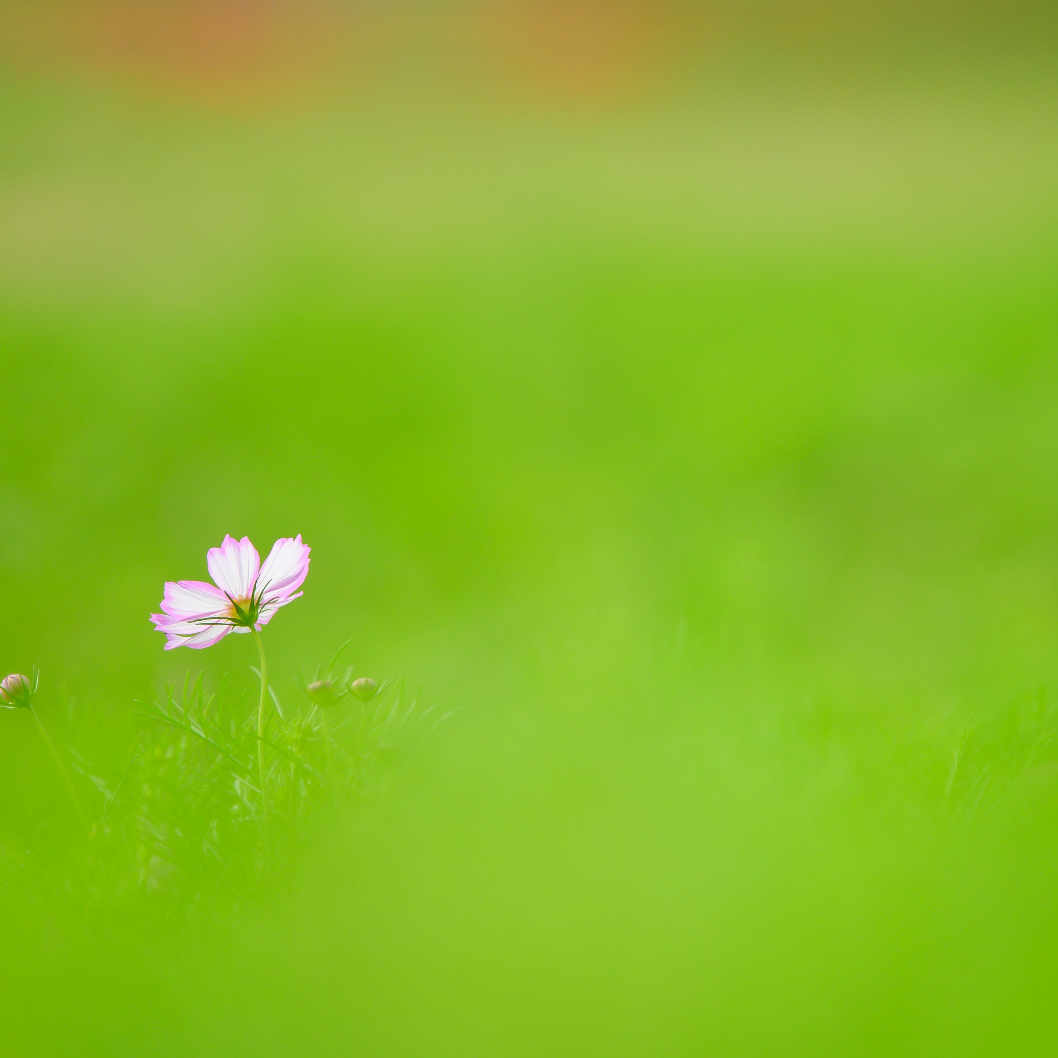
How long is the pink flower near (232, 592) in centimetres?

6.7 cm

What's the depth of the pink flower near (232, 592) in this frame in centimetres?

45.8 cm

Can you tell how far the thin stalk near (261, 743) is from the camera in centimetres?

45.1 cm

